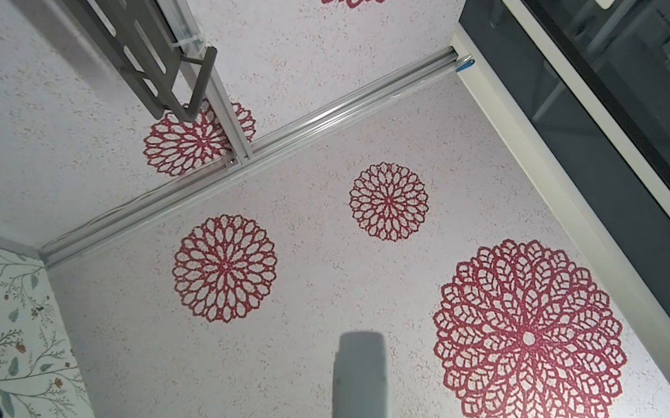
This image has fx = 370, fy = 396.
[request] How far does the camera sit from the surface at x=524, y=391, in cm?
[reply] 67.1 centimeters
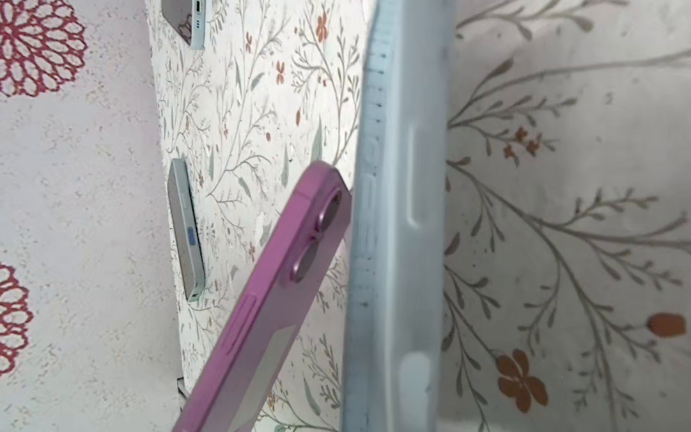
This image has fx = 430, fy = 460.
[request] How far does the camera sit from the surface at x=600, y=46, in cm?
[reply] 9.7 centimeters
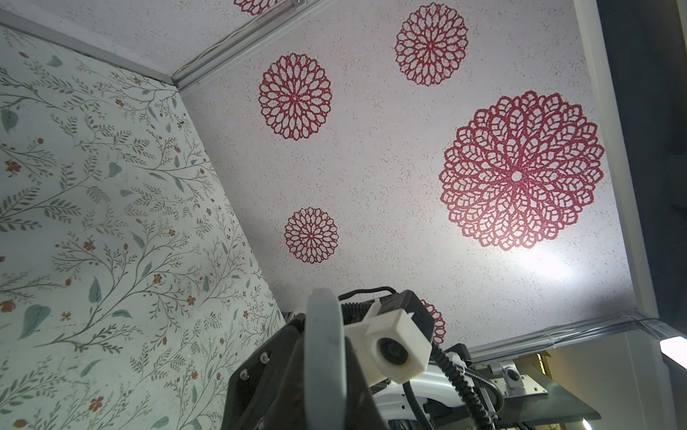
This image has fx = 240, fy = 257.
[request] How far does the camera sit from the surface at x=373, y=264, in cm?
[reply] 74.3 centimeters
